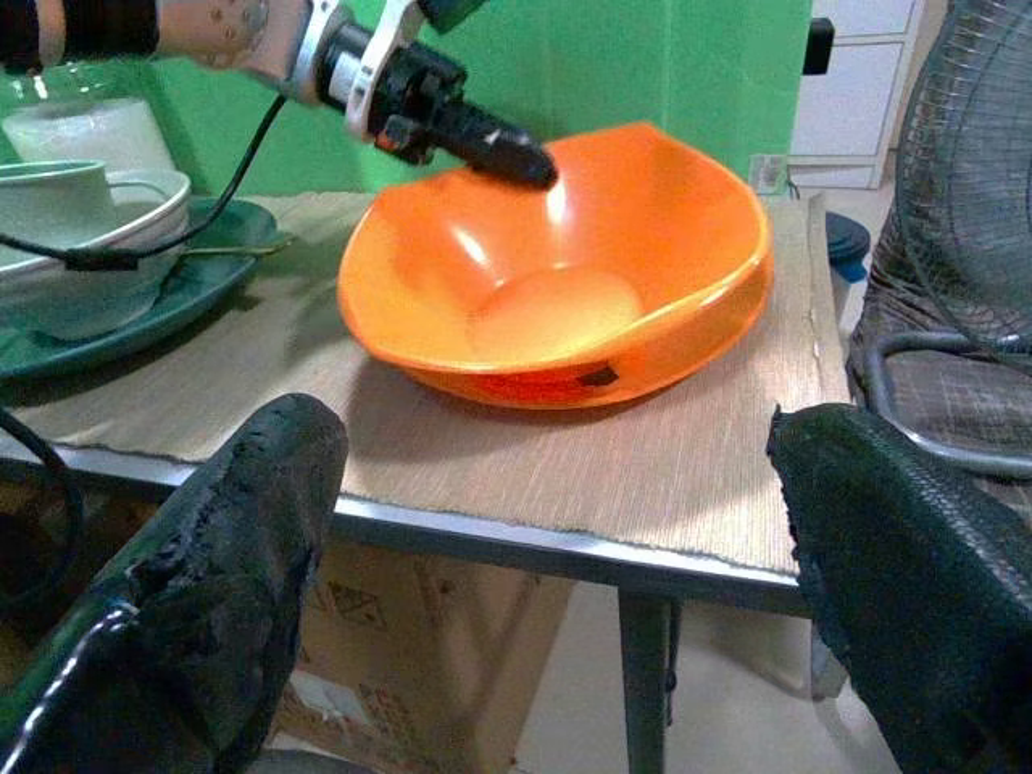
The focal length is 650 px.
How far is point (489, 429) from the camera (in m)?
0.293
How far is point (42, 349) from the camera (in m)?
0.392
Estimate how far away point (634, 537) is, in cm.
23.4
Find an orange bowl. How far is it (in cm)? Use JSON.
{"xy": [597, 289], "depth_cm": 36.4}
